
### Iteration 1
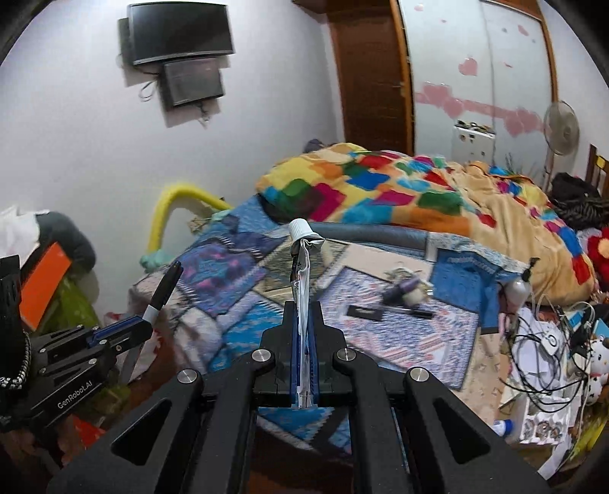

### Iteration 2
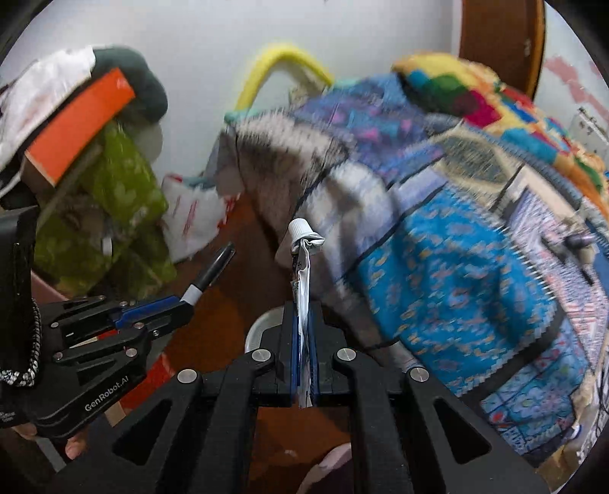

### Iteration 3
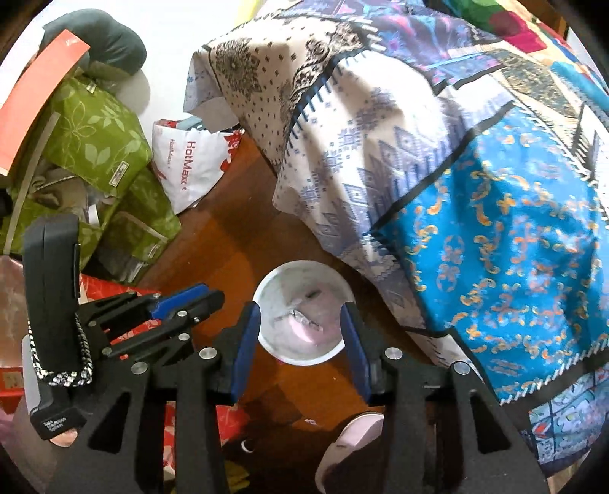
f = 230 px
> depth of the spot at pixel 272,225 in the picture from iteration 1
91.5 centimeters

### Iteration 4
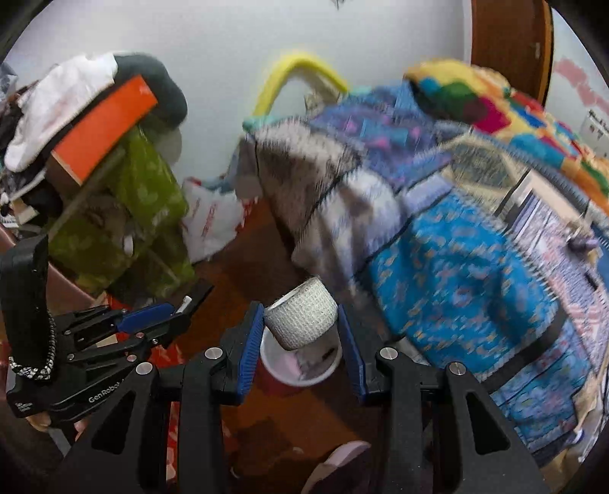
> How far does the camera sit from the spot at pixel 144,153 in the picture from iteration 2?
75.6 centimeters
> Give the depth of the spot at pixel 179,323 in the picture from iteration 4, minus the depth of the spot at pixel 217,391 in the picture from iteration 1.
10.7 centimeters
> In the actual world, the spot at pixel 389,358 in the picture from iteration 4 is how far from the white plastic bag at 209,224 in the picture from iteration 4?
85.3 centimeters
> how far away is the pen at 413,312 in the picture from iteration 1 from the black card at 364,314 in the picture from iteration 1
9.6 centimeters
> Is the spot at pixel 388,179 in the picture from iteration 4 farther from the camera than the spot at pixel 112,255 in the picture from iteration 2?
no
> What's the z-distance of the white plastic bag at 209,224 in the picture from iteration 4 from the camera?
83.4 centimeters
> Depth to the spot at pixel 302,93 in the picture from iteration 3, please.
15.2 centimeters
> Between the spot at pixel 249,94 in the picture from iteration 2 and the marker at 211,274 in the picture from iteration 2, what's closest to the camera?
the marker at 211,274 in the picture from iteration 2
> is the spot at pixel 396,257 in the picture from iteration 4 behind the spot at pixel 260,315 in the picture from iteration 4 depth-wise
yes
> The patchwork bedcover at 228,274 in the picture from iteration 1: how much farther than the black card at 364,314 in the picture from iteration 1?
12.7 centimeters
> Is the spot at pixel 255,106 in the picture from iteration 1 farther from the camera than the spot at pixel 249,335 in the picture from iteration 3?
yes
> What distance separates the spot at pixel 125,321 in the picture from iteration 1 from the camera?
15.9 centimeters
